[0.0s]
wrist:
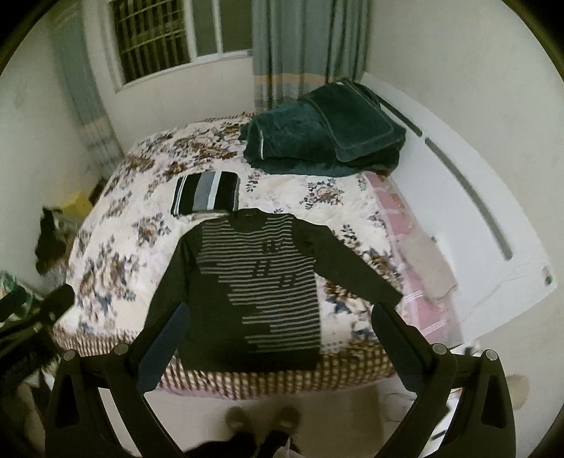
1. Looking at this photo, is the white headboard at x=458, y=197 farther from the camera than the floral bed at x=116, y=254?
No.
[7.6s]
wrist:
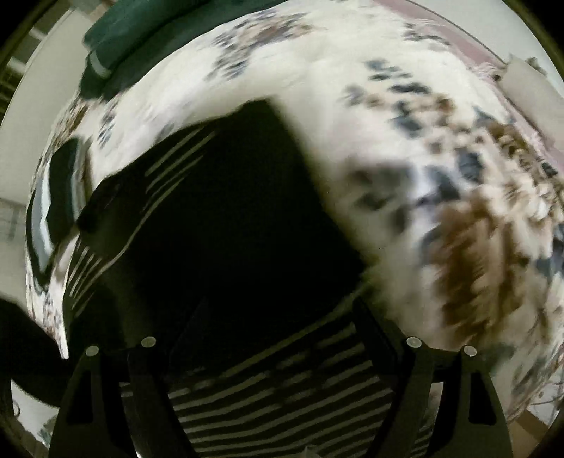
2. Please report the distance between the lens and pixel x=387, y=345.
6.9 centimetres.
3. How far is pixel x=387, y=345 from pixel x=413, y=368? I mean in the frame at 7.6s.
1.7 centimetres.
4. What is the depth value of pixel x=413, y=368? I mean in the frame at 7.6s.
5.2 centimetres.
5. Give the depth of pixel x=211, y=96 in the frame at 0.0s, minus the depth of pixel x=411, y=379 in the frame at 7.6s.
141.8 centimetres.
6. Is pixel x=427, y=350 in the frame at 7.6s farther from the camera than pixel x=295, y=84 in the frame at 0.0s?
No.
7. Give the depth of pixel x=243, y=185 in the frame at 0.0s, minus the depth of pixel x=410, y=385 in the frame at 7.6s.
96.9 centimetres.
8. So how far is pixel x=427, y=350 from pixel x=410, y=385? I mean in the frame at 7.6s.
2.3 centimetres.
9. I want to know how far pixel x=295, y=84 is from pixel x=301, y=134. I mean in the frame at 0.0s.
81.6 centimetres.
